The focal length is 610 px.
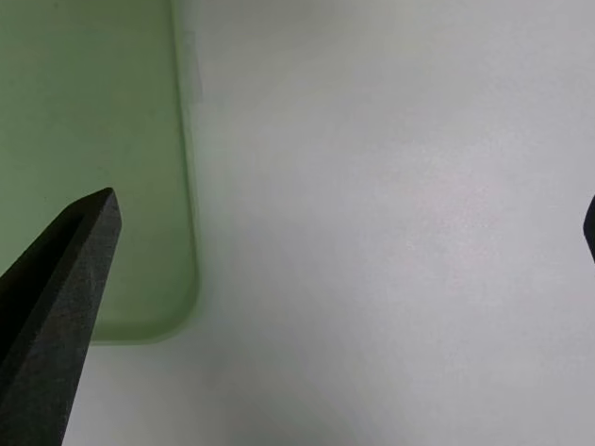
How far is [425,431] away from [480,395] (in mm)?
35

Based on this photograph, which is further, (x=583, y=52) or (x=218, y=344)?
(x=218, y=344)

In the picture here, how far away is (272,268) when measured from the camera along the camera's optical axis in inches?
11.74

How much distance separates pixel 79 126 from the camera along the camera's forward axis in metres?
0.280

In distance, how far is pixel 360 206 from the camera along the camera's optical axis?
0.948 feet

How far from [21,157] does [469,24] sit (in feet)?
0.692

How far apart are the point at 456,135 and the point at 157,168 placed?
0.138m

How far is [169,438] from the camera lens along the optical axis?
32.6 cm

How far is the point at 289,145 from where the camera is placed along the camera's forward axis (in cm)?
28.2

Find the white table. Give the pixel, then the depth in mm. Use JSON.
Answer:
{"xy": [490, 131], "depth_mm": 279}

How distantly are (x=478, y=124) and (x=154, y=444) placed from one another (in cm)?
23.4

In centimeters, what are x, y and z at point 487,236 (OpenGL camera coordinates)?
(9.0, -0.6, -29.2)

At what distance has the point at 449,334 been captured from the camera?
12.03 inches

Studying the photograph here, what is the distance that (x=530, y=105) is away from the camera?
27.5 centimetres

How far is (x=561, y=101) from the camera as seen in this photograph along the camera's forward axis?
0.275 meters

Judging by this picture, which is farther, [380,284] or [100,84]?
[380,284]

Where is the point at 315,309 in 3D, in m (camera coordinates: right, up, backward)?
(0.009, -0.043, -0.304)

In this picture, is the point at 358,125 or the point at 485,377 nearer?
the point at 358,125
